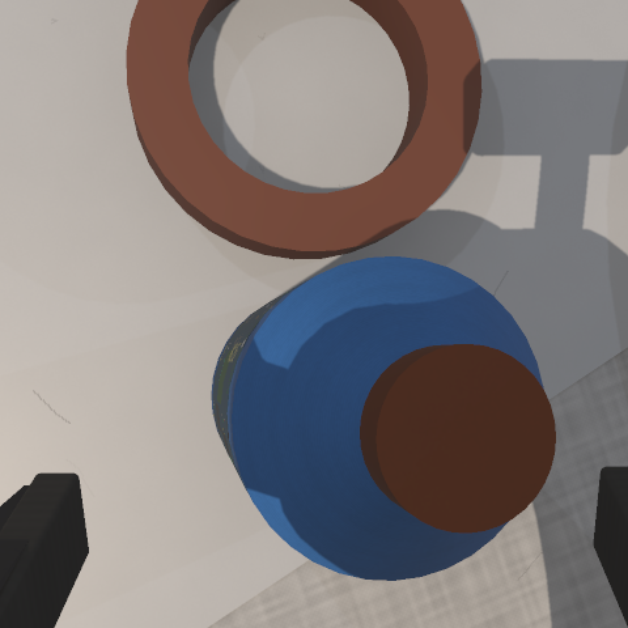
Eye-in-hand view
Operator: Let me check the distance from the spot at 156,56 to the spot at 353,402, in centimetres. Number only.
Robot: 15.8
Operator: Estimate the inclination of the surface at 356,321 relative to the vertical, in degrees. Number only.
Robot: 34
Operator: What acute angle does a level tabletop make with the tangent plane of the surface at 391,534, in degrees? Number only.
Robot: 56
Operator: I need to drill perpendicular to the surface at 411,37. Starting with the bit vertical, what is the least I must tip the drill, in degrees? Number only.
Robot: 89
